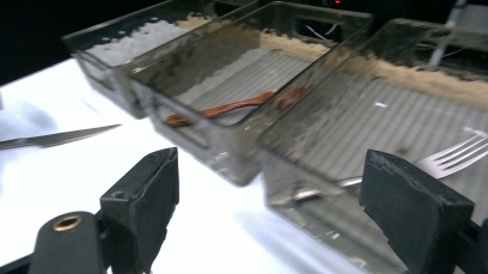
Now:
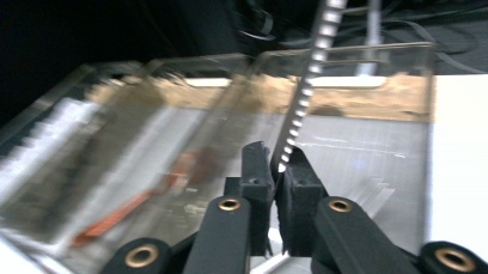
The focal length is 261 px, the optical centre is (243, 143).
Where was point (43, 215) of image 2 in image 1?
hidden
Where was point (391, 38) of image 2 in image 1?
hidden
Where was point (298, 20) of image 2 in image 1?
hidden
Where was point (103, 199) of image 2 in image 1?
[191, 98]
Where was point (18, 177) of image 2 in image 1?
[109, 59]
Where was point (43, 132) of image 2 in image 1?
[141, 29]
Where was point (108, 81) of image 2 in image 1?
[206, 9]
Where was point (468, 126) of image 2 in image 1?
out of view
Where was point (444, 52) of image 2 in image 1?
out of view
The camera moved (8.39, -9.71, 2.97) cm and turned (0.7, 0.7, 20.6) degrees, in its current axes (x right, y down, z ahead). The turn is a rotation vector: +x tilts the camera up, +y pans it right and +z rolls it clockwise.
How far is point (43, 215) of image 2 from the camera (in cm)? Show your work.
Match in image 1: hidden, so can't triangulate
Depth ≈ 30.8 cm
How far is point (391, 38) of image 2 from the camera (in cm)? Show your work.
Match in image 1: hidden, so can't triangulate
Depth ≈ 142.2 cm
